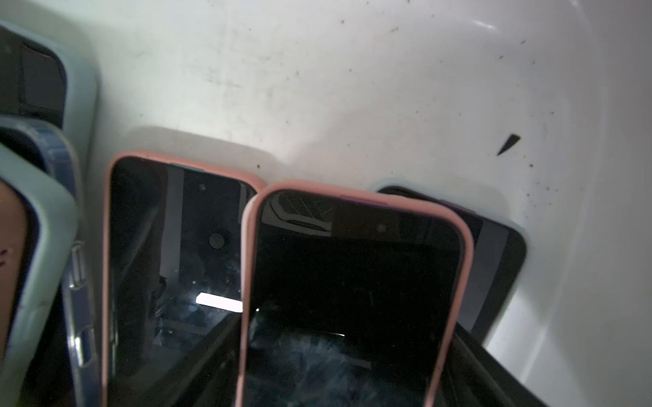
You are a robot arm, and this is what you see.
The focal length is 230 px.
Operator: Distance of the spot at [121, 354] from the lens? Answer in cm.
Robot: 12.0 cm.
Operator: Camera distance of the spot at [239, 263]? Answer in cm.
Robot: 11.2 cm.
Operator: depth of the spot at [197, 228]
Answer in cm.
Robot: 10.9 cm.
Operator: Please tell me the depth of the spot at [558, 84] as seen from the camera. Answer in cm.
Robot: 9.8 cm.
Operator: Camera distance of the spot at [506, 362]? Answer in cm.
Robot: 11.5 cm.
Operator: depth from camera for the spot at [199, 376]
Answer in cm.
Robot: 6.9 cm.
Operator: The spot at [457, 61] is less than 20 cm from camera, true?
Robot: Yes.
